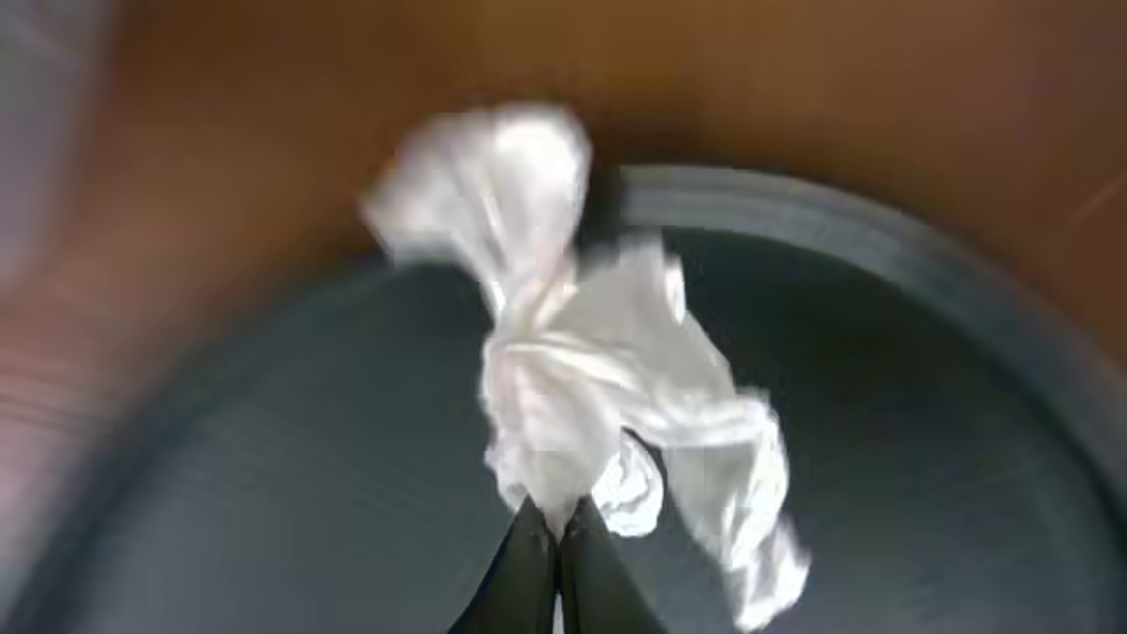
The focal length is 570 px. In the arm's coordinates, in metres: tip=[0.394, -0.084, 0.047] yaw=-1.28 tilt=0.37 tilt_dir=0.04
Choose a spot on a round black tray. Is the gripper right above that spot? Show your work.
Round black tray: at (987, 405)
Spot straight below the gripper: (541, 429)
Gap right in the picture: about 0.122 m
Gap up in the picture: about 0.004 m
Picture right, in the arm's axes = (cos(yaw), sin(yaw)) = (cos(-1.28), sin(-1.28)) = (0.287, -0.958)
Picture up, in the arm's axes = (-sin(yaw), cos(yaw)) = (0.958, 0.287)
Move = gap right * picture right + gap up * picture up = 0.122 * (0.287, -0.958) + 0.004 * (0.958, 0.287) = (0.039, -0.116) m
New position = tip + move = (0.394, -0.084) + (0.039, -0.116) = (0.433, -0.200) m
Distance to move = sqrt(0.039^2 + (-0.116)^2) = 0.122 m
Lined up (within 0.02 m)? 0.122 >= 0.02, so no
